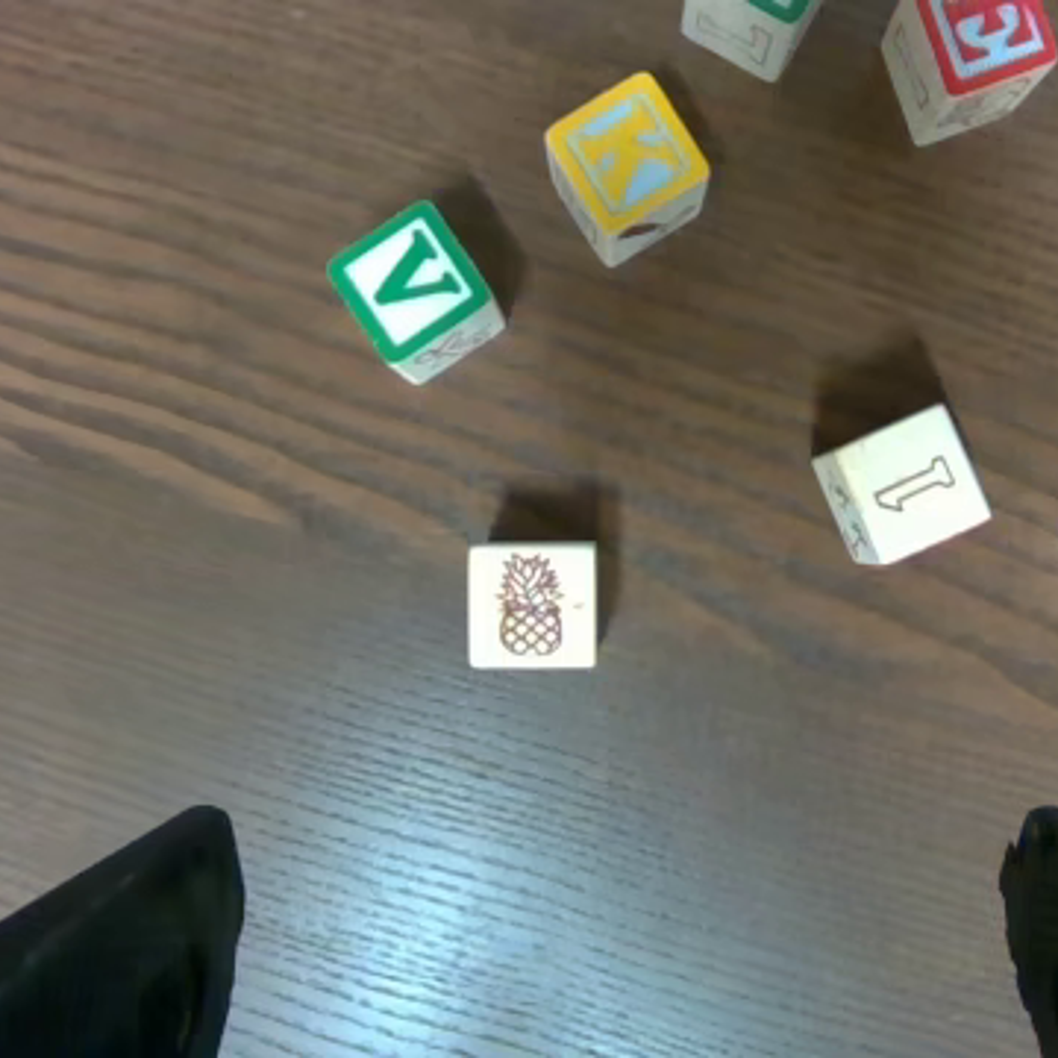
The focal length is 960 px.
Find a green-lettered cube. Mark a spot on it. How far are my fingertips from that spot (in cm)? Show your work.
Where the fingertips would meet: at (605, 869), depth ≈ 9.5 cm
Green-lettered cube: at (409, 280), depth ≈ 22.8 cm
Forward = object depth − fingertip depth = 22.8 − 9.5 = 13.3 cm
Right of the fingertips ≈ -4.8 cm
Down from the fingertips ≈ -9.4 cm
Distance = √(forward² + right² + down²) = √(13.3² + (-4.8)² + (-9.4)²) = 17.0 cm
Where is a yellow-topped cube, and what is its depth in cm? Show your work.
Position in the image: (630, 171)
Opposite edges: (588, 106), (668, 233)
Size in pixels = √((668 − 588)² + (233 − 106)²) = 150 px
Actual size ≈ 3.6 cm
Distance from the camera = focal length × actual size ÷ size in pixels = 960 × 3.6 ÷ 150 = 23.0 cm
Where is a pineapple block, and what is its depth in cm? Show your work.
Position in the image: (533, 577)
Opposite edges: (471, 606), (595, 606)
Size in pixels = 595 − 471 = 124 px
Actual size ≈ 2.9 cm
Distance from the camera = focal length × actual size ÷ size in pixels = 960 × 2.9 ÷ 124 = 22.5 cm
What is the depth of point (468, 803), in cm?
25.9
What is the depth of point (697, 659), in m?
0.259
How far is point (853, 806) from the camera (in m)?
0.259
